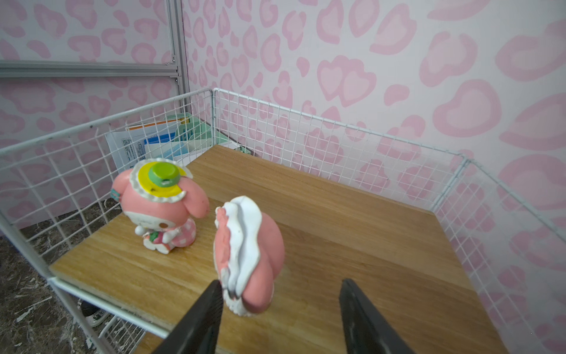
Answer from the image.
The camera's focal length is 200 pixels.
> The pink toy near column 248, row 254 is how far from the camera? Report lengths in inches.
3.5
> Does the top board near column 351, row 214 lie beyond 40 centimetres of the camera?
No
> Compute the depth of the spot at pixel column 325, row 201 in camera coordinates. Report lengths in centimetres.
21.7
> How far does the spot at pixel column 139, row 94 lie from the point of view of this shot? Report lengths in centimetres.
66.9
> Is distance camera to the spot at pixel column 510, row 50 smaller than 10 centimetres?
No
